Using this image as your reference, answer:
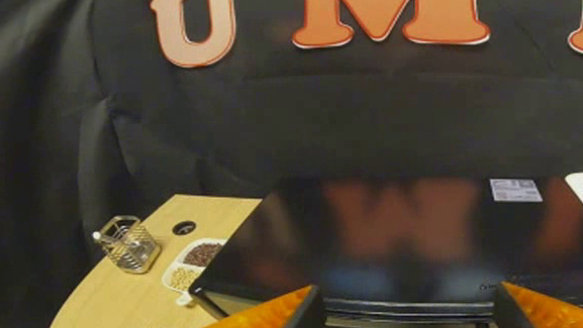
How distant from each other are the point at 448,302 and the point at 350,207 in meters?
0.147

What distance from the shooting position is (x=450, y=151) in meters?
0.634

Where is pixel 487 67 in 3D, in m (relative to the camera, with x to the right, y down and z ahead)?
(0.353, -0.221, 0.520)

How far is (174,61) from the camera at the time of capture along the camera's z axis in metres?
0.822

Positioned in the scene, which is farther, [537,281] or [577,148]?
[577,148]

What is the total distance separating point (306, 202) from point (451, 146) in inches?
17.28

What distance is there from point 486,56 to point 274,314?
24.10 inches

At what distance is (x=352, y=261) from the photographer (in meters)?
0.235

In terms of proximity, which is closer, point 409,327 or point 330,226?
point 409,327

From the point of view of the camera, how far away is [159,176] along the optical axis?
3.510ft

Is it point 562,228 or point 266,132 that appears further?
point 266,132

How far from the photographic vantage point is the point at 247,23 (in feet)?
2.250

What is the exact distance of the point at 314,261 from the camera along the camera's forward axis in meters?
0.247

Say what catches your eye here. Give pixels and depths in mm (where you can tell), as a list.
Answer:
- wire holder (128, 244)
- black toaster oven (411, 236): 244 mm

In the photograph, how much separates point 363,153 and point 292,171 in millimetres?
194

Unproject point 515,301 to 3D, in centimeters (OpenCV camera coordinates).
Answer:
(9.1, 6.9, 10.6)

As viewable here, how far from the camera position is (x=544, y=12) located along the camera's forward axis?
42.1 centimetres

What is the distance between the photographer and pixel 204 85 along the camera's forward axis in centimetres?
81.1
